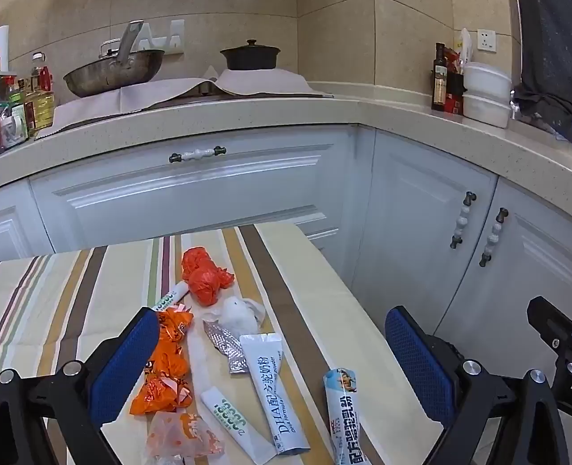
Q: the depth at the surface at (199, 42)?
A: 836 millimetres.
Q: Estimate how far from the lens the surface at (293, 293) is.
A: 353 millimetres.
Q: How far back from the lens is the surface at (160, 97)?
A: 483 millimetres.
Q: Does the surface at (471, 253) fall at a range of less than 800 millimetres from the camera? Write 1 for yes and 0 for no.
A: 1
